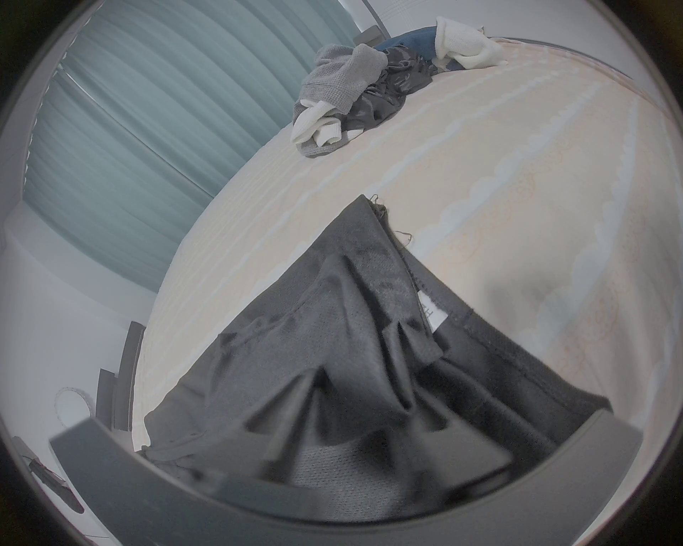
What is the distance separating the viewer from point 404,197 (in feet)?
0.429

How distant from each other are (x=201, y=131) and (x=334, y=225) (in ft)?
5.466

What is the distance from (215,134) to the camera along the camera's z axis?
1.016 meters

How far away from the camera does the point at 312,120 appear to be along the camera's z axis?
0.699ft

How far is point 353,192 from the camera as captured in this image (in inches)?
6.62

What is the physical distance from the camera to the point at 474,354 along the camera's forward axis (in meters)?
0.066

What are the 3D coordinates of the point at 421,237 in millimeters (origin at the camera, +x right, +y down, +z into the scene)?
(50, -22, 108)

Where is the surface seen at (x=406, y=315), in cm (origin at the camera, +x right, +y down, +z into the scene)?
(3.9, 2.5, 10.5)

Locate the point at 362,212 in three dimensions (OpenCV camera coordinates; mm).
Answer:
(17, -48, 142)

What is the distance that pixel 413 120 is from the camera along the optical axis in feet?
0.588

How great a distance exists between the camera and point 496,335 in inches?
2.53

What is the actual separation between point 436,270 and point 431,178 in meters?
0.079

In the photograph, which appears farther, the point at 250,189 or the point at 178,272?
the point at 178,272

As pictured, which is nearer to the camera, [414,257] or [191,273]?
[414,257]

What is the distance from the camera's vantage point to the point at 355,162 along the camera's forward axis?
7.74 inches

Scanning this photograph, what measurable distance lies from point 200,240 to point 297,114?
520 millimetres

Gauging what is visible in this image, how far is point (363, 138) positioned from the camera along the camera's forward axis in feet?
0.726

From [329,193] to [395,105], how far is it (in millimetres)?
189

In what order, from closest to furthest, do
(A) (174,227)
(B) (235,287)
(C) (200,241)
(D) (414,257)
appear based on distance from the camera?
1. (D) (414,257)
2. (B) (235,287)
3. (C) (200,241)
4. (A) (174,227)

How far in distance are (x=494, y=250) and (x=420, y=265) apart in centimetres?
4.2

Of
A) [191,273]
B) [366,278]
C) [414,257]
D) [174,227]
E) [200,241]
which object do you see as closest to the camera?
[414,257]

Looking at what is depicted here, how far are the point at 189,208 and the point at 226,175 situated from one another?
18.88 inches

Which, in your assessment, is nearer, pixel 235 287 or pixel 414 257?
pixel 414 257
